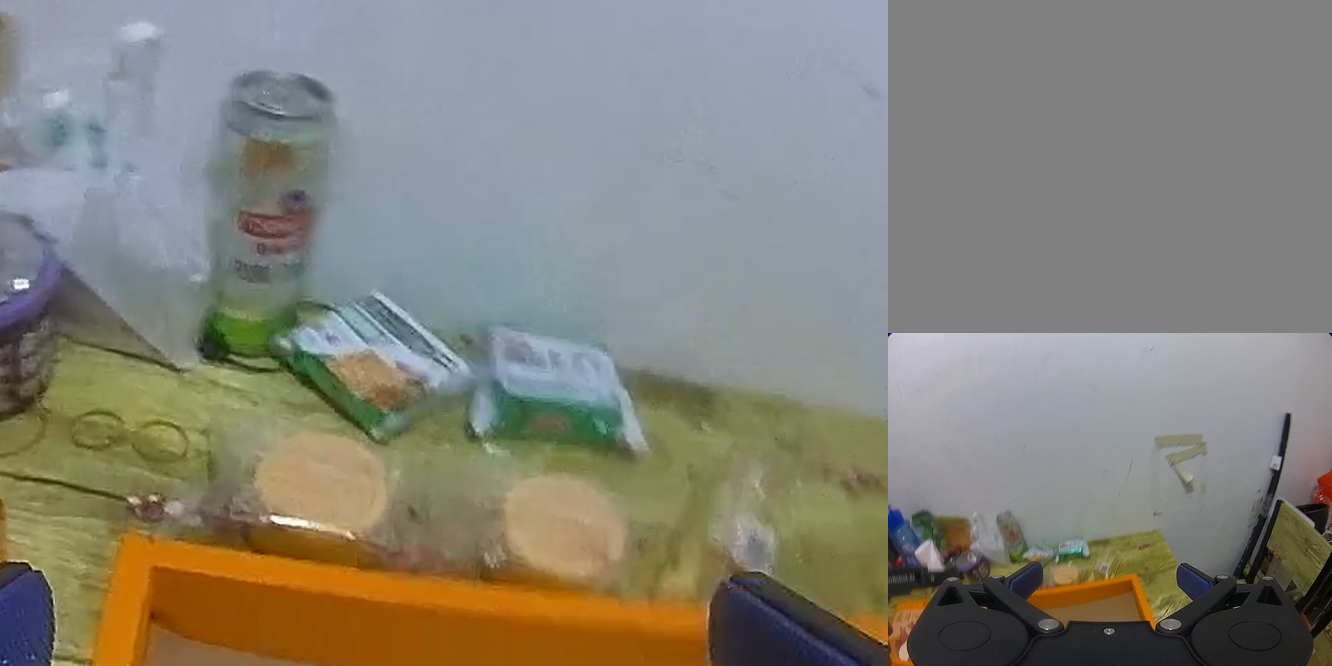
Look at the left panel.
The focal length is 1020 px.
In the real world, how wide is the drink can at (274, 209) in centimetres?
Measured across, the drink can at (274, 209) comes to 5.7 cm.
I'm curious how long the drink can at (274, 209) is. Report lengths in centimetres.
The estimated length of the drink can at (274, 209) is 17.0 cm.
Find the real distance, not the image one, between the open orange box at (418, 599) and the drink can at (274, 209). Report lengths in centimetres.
Going straight from the open orange box at (418, 599) to the drink can at (274, 209) covers 22.8 cm.
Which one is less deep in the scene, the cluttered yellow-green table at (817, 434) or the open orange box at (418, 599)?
Of the cluttered yellow-green table at (817, 434) and the open orange box at (418, 599), the camera is closer to the open orange box.
